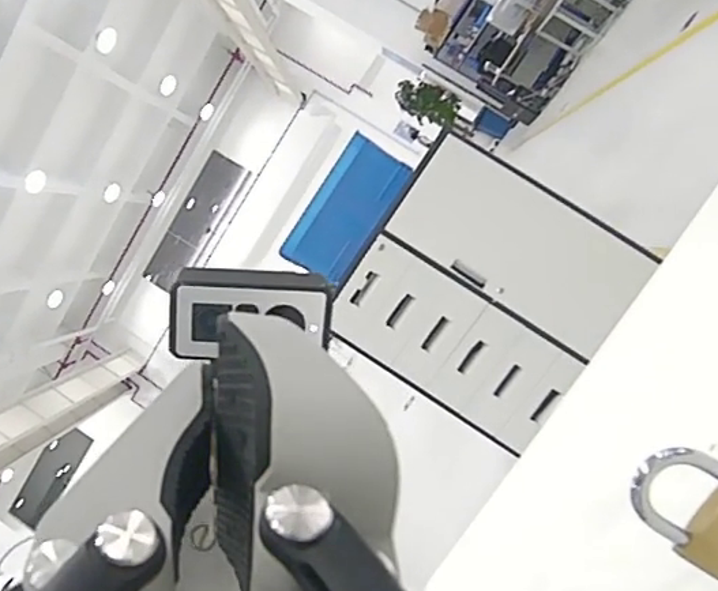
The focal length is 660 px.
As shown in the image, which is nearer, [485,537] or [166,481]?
[166,481]

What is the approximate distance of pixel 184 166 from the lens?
649.6 cm

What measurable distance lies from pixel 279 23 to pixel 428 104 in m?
1.668

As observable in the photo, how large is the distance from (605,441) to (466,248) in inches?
66.63

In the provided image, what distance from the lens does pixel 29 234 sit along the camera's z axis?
509.6 centimetres

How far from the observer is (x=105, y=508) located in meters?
0.086

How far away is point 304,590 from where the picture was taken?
3.12 inches

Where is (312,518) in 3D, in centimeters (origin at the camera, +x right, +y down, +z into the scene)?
(-0.5, 2.9, 8.4)

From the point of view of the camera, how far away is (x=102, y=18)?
15.721 ft

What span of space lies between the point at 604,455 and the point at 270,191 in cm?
615.4

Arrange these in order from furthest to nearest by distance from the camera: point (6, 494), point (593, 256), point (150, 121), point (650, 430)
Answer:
1. point (150, 121)
2. point (6, 494)
3. point (593, 256)
4. point (650, 430)

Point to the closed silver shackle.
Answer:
(665, 482)

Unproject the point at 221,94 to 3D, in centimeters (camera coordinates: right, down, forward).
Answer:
(-131.7, -202.7, 660.0)

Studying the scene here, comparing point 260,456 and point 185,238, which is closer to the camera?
point 260,456

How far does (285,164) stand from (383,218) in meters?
4.467

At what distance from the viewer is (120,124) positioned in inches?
223.27

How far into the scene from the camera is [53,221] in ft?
17.521

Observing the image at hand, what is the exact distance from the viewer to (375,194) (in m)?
2.346
